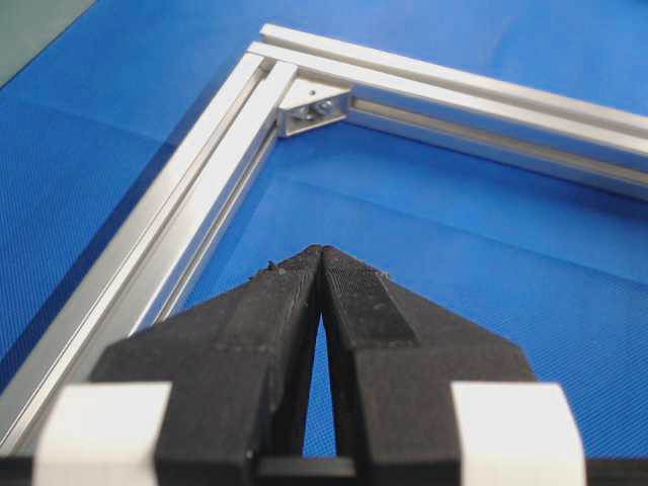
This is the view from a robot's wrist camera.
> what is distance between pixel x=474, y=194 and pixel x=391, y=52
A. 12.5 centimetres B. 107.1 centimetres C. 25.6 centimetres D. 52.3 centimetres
A
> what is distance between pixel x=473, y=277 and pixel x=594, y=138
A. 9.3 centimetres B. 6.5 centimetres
A
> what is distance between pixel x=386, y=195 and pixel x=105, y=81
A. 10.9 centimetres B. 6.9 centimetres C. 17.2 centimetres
C
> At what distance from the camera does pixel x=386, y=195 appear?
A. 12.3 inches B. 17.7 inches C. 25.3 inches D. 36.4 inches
A
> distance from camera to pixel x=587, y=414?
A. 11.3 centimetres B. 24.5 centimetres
B
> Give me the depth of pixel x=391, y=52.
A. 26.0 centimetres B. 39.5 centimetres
B
